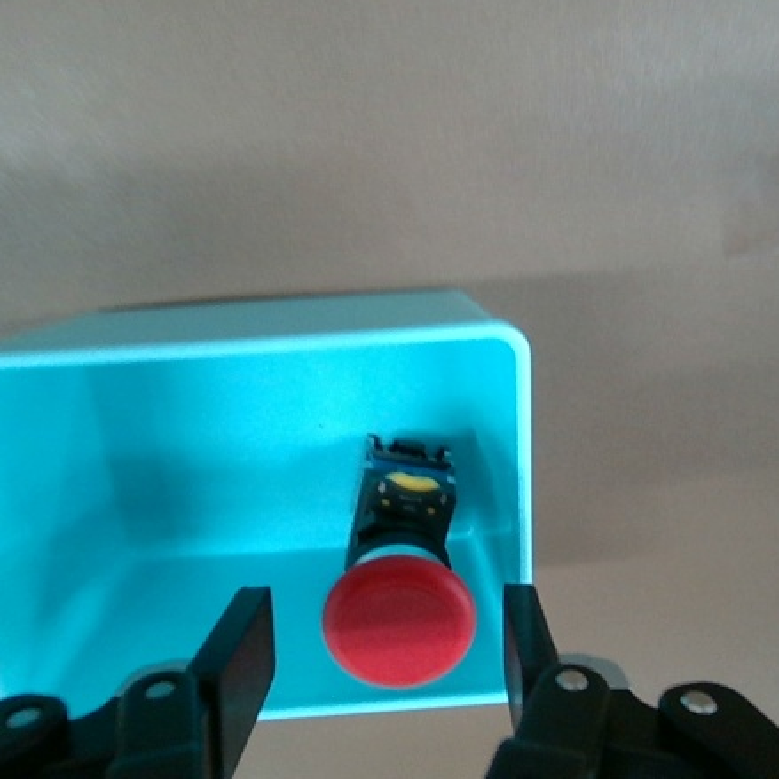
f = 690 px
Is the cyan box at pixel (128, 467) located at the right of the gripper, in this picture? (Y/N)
N
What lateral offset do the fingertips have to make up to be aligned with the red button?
Right 0.1in
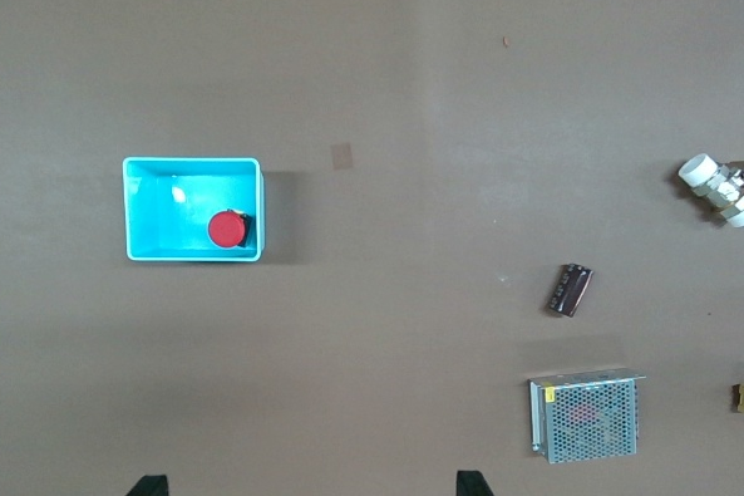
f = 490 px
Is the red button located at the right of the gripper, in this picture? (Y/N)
N
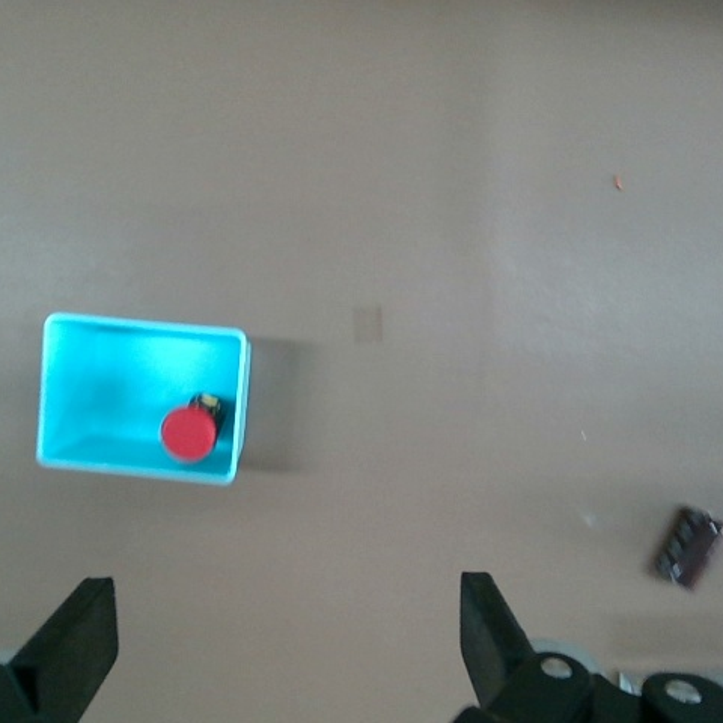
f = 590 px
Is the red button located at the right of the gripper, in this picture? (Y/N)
N
